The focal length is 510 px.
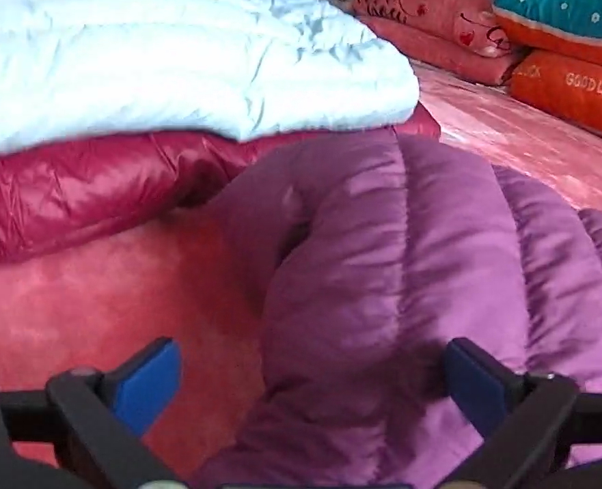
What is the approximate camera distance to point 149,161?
276mm

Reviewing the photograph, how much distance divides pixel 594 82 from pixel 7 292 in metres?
1.28

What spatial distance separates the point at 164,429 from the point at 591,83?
1262mm

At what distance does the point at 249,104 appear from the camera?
31.2 centimetres

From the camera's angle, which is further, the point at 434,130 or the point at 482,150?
the point at 482,150

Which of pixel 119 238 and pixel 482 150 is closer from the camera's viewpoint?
pixel 119 238

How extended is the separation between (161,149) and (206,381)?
139 millimetres

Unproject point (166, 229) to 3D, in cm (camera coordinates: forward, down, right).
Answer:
(31.3, -0.9, -8.5)

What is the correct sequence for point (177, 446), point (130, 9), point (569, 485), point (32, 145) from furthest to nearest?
point (130, 9) → point (32, 145) → point (177, 446) → point (569, 485)

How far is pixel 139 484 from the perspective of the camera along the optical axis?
0.206 ft

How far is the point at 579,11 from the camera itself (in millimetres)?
1011

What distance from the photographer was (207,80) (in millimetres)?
280

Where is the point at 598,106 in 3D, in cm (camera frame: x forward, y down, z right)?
(106.2, -33.4, 72.9)

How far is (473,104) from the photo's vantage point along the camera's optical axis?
99.2cm

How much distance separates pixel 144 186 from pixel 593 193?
646 millimetres

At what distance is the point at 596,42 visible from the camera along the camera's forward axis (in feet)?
3.27

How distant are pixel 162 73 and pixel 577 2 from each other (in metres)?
1.19

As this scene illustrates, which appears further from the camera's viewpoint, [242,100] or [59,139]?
[242,100]

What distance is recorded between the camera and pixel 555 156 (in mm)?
781

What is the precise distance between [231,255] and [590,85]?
3.763 ft

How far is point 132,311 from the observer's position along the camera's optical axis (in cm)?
23.8

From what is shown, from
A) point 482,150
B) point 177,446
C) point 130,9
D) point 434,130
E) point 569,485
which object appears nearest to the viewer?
point 569,485

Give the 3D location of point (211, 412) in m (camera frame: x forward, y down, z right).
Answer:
(0.199, 0.069, -0.037)
